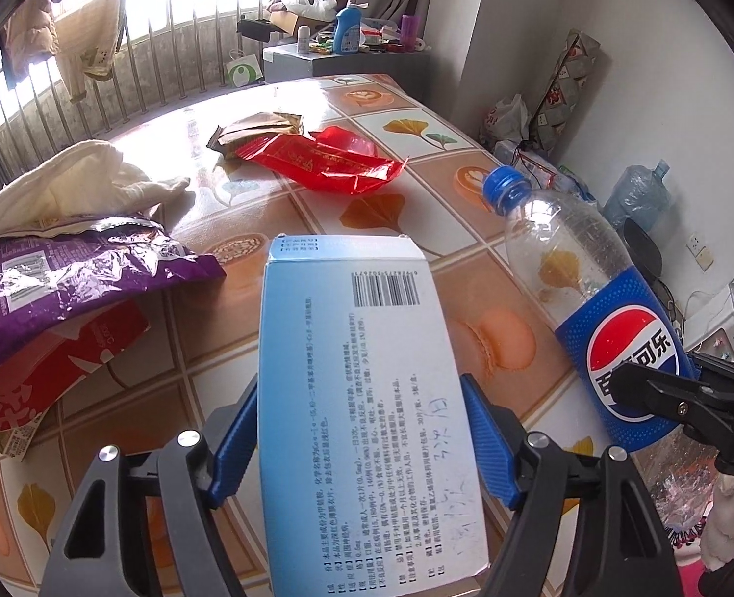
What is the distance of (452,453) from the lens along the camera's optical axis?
97 mm

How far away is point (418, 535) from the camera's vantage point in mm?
81

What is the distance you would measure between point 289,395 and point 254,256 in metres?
0.110

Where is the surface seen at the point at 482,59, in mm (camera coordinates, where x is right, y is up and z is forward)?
(490, 998, 900)

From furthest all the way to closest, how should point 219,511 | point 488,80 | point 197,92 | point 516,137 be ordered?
point 197,92, point 516,137, point 488,80, point 219,511

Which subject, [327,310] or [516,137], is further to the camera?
[516,137]

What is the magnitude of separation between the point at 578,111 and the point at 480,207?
5.027ft

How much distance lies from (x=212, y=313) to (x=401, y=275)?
0.109 meters

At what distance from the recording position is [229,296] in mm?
166

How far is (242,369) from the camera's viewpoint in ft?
0.472

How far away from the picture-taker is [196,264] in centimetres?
14.5

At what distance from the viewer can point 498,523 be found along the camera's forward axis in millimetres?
111

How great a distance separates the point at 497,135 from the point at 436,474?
1.480 metres

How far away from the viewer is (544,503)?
0.054m

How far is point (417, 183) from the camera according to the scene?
23.7cm

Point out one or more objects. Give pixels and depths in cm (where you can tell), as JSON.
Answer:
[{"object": "purple snack bag", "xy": [65, 273]}, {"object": "red wrapper", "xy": [325, 163], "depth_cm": 20.6}, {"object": "pale blue medicine box", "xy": [364, 406], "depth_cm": 10.7}, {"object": "red packet", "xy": [65, 366]}, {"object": "cream cloth", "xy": [75, 180]}, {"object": "desk", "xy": [310, 209], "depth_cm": 21.0}]

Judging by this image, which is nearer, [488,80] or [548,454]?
[548,454]

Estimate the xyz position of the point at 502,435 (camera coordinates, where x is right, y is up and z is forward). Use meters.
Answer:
(0.046, -0.046, 0.087)
